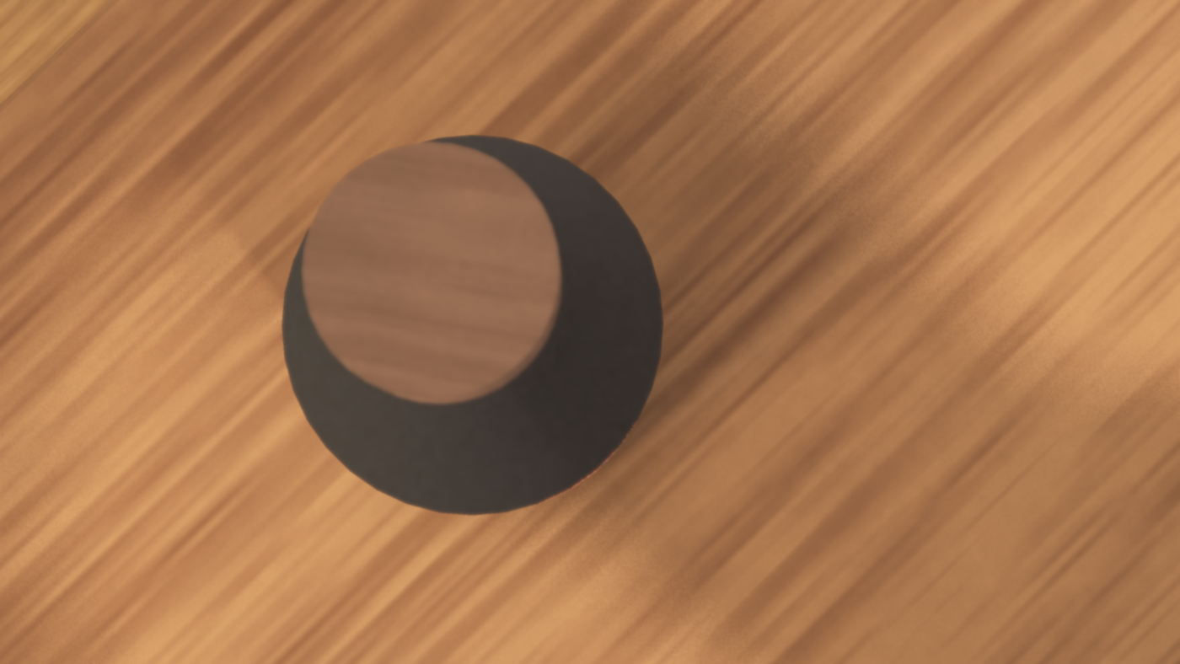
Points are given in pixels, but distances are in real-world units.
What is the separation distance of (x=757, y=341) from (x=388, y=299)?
0.24 metres

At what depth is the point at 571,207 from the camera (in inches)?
13.34

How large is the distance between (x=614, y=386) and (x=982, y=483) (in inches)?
6.85

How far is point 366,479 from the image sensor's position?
1.169 ft

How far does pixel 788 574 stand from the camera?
0.49m

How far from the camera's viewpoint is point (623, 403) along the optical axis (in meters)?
0.35

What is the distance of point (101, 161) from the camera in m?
0.50

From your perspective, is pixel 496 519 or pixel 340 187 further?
pixel 496 519

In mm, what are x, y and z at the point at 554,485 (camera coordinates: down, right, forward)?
(24, -6, 353)

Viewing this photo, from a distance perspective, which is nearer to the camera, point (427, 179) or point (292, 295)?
point (427, 179)

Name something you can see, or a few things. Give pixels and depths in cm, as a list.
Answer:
- bottle [471,324]: 26.6 cm

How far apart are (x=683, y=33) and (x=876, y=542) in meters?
0.12

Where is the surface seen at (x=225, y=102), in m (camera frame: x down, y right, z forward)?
(-0.050, -0.080, 0.501)

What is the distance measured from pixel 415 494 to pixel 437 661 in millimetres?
148

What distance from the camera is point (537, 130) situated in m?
0.50

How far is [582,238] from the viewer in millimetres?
333

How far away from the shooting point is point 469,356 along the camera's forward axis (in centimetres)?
26.6
